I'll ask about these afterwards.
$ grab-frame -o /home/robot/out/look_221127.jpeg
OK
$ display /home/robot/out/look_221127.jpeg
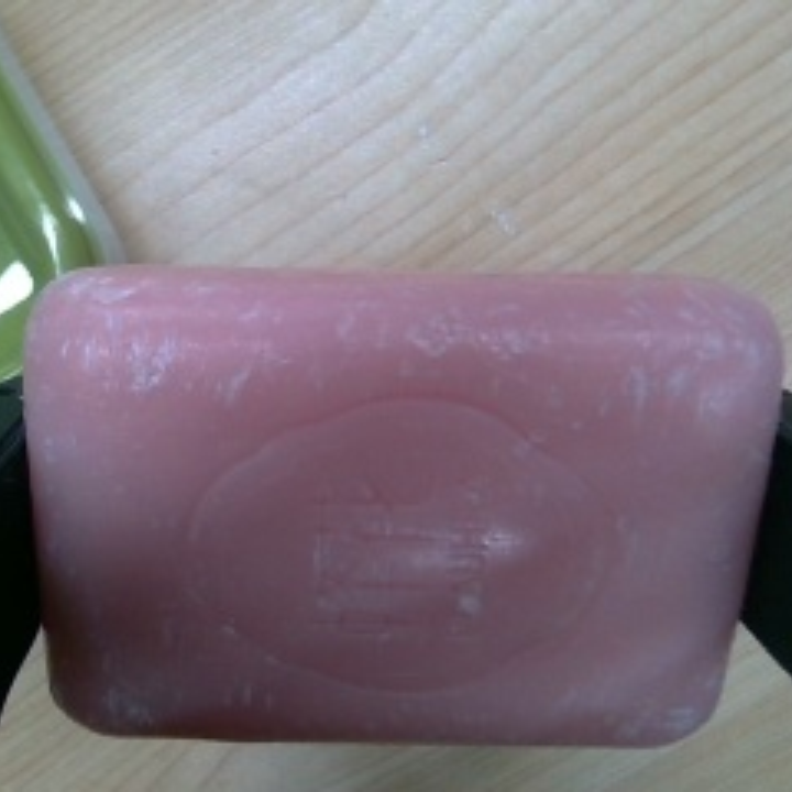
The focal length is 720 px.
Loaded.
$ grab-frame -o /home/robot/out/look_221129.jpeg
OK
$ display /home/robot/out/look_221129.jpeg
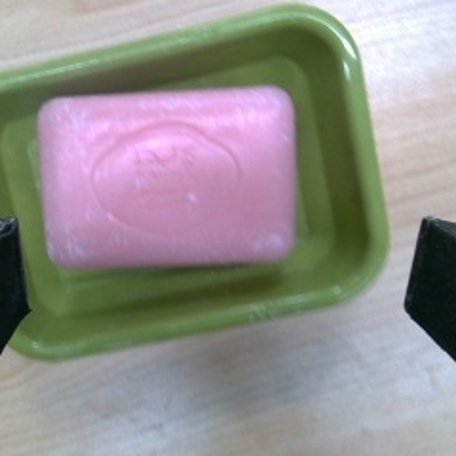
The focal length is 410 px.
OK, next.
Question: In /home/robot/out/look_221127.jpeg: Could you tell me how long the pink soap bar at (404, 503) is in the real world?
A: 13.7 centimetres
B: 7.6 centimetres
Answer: B

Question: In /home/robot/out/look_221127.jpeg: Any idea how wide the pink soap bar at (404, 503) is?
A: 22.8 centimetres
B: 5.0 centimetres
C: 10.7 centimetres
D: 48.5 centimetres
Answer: B

